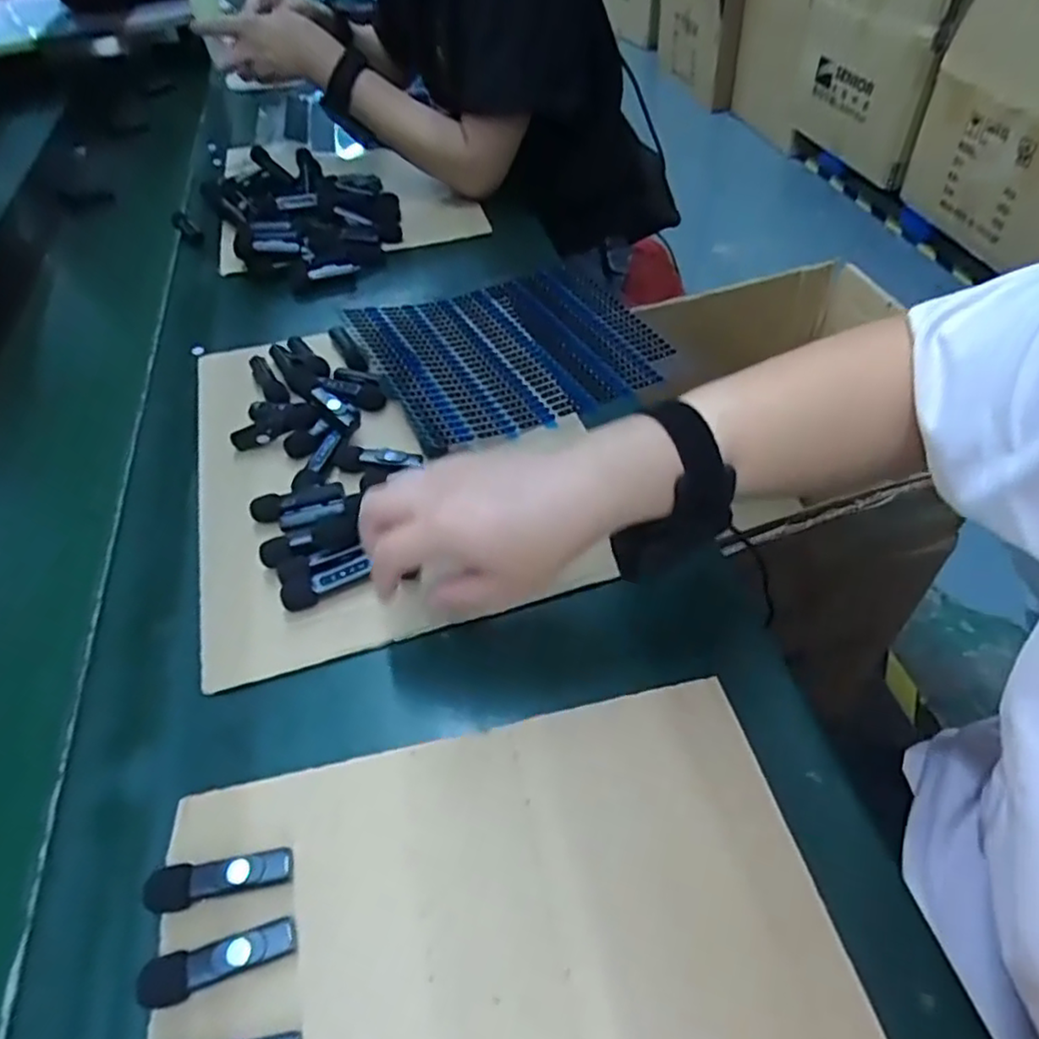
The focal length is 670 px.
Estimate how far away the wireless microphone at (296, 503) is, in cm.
46.4
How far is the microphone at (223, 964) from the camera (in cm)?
29.3
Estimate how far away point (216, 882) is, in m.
0.31
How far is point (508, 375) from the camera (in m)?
0.58
